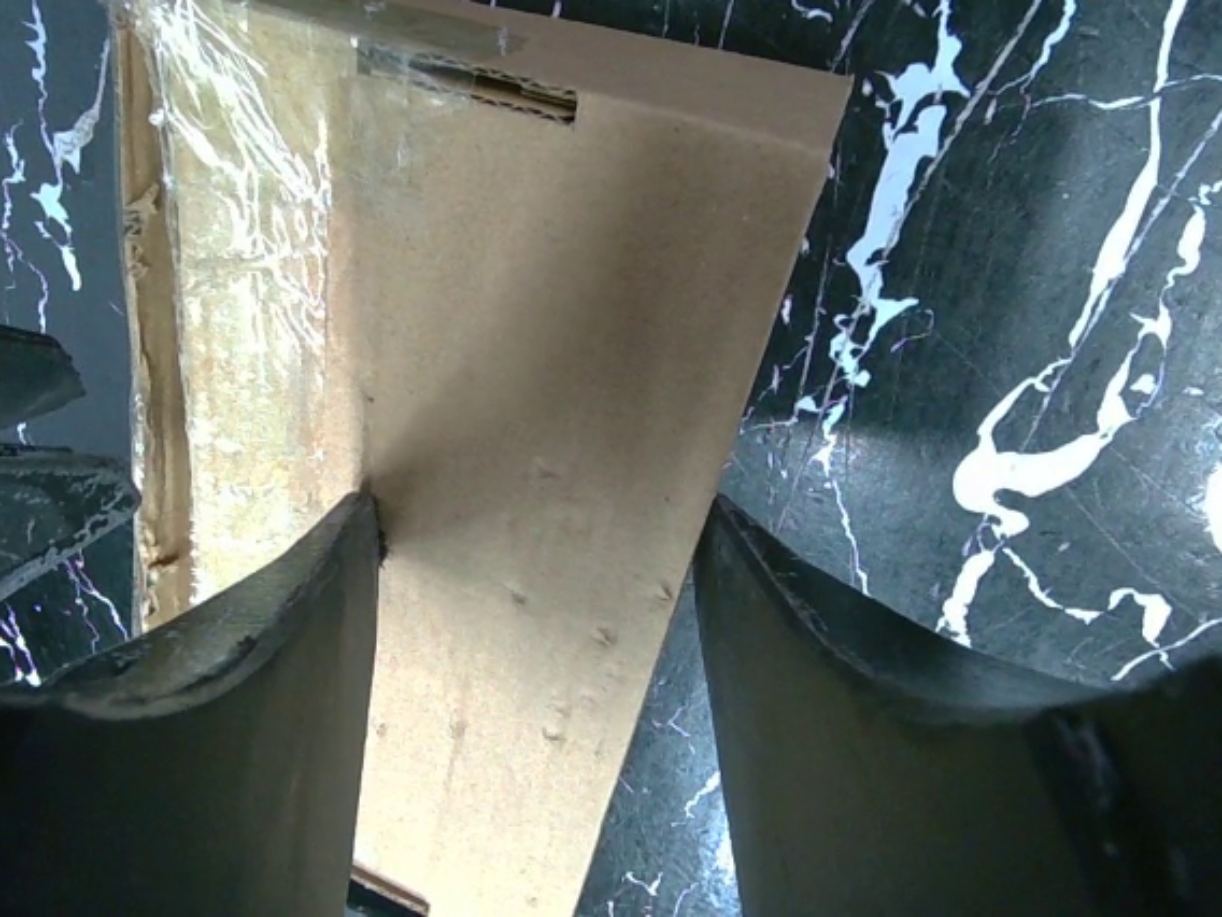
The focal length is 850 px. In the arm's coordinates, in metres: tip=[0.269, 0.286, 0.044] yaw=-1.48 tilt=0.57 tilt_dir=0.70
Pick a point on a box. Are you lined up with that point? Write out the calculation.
Box: pixel (459, 255)
Spot straight below the gripper: (547, 519)
Error right in the image ≈ -0.005 m
Error up in the image ≈ 0.051 m
Image right, in the arm's axes = (cos(yaw), sin(yaw)) = (cos(-1.48), sin(-1.48)) = (0.091, -0.996)
Image up, in the arm's axes = (-sin(yaw), cos(yaw)) = (0.996, 0.091)
Move = error right × image right + error up × image up = -0.005 × (0.091, -0.996) + 0.051 × (0.996, 0.091) = (0.050, 0.010) m
New position = tip + move = (0.269, 0.286) + (0.050, 0.010) = (0.319, 0.296) m
Length of the move = √(0.050² + 0.010²) = 0.051 m
Lined up (within 0.02 m)? 0.051 ≥ 0.02, so no
